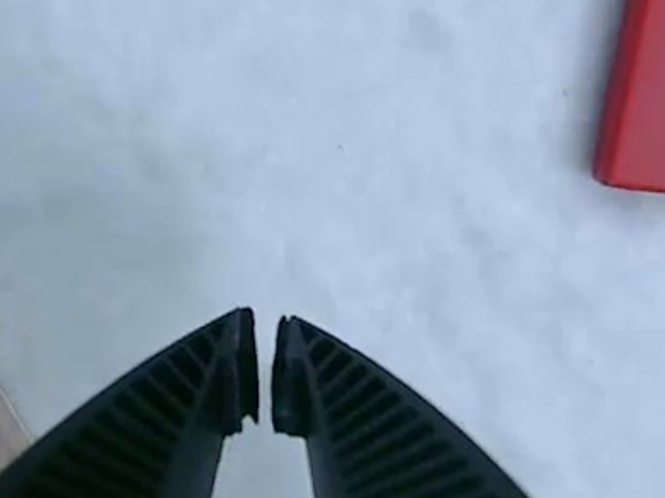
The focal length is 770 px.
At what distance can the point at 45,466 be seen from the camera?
3.58 inches

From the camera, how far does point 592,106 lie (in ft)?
0.447

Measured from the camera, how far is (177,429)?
98 millimetres

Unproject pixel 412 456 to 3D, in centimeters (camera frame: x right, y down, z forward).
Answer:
(1.0, 2.5, 9.7)

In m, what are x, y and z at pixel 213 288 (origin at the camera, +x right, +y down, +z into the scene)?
(-0.024, 0.008, 0.154)

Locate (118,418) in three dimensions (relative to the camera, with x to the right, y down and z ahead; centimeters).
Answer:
(-2.7, 2.2, 9.8)

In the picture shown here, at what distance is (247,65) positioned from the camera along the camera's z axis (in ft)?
0.451

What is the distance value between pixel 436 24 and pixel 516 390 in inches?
2.87

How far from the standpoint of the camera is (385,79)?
13.7 cm

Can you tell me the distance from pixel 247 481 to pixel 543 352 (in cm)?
6.9

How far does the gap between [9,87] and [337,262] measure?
0.233 feet

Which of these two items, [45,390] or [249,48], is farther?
[45,390]

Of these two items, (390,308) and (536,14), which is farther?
(390,308)

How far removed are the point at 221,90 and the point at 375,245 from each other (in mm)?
41

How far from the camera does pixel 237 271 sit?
0.152m

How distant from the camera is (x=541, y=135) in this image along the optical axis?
139 mm

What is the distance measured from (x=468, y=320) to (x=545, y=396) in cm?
2.2

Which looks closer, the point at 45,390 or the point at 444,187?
the point at 444,187

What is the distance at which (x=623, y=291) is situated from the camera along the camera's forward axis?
0.148 meters

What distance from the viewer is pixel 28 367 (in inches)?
6.47

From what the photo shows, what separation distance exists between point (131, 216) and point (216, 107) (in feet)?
0.093
